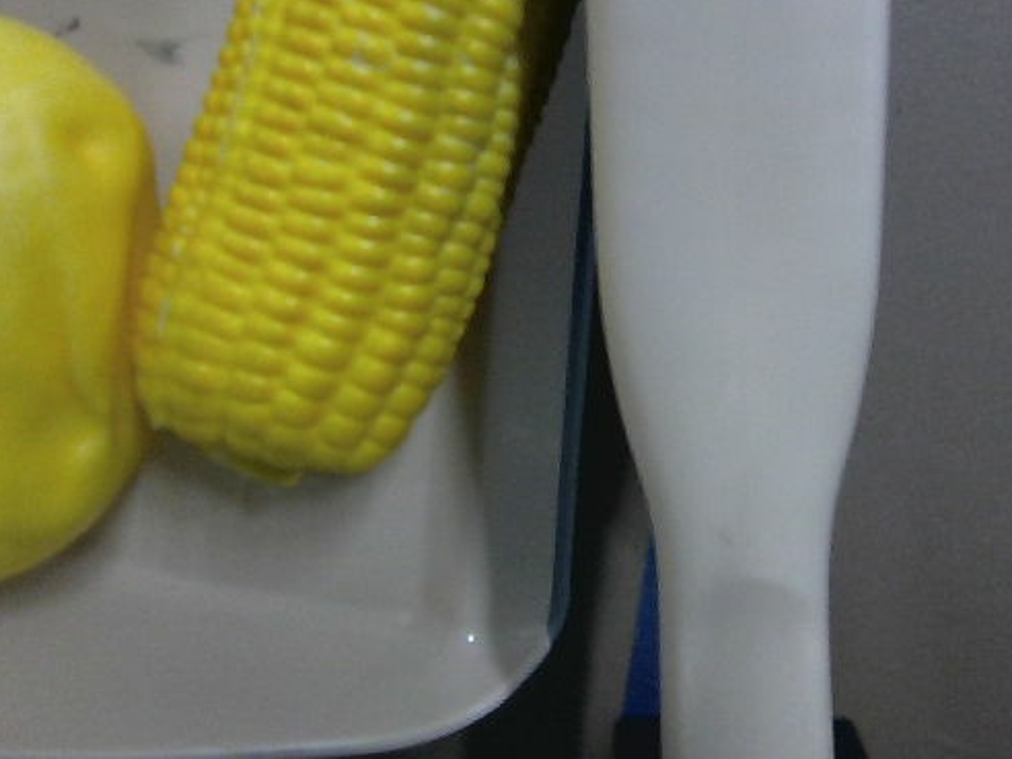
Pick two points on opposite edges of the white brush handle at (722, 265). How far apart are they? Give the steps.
Physical size ≈ 3.7 cm
Edges: (599, 265), (879, 265)
Size in pixels = 879 − 599 = 280 px
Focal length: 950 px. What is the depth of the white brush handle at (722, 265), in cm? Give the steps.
Distance from the camera = focal length × physical size ÷ size in pixels = 950 × 3.7 ÷ 280 = 12.6 cm
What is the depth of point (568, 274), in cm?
19.2
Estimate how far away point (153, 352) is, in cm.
16.2
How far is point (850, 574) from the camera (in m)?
0.206
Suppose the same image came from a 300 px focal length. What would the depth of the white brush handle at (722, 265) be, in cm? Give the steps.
Distance from the camera = focal length × physical size ÷ size in pixels = 300 × 3.7 ÷ 280 = 4.0 cm
